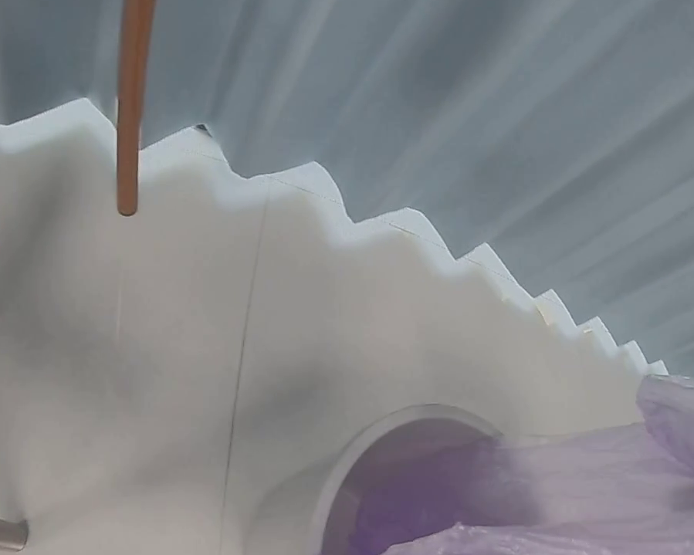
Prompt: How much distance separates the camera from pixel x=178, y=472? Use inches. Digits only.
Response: 14.8

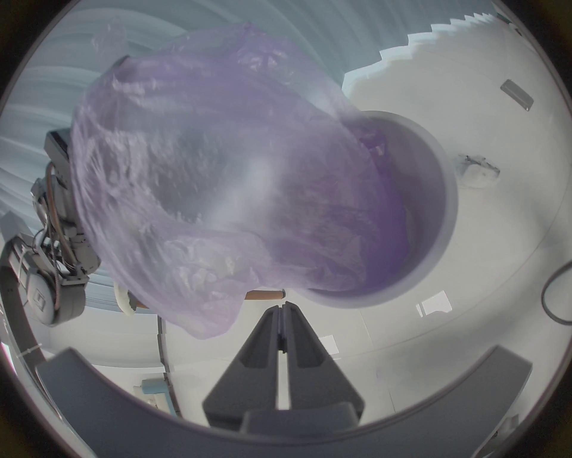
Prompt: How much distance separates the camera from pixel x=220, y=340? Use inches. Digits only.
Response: 25.6

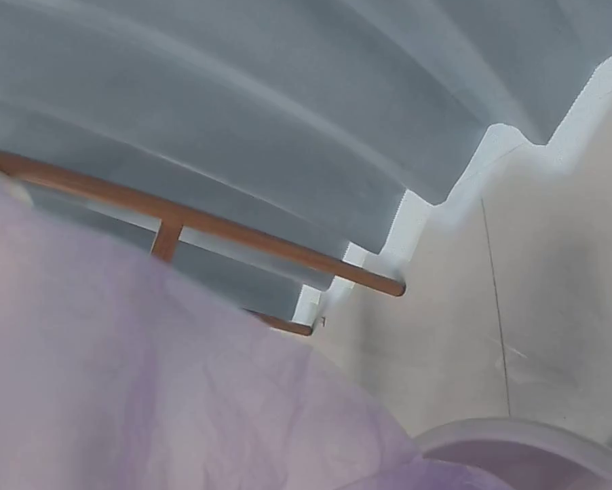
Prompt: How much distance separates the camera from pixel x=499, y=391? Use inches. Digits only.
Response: 13.9

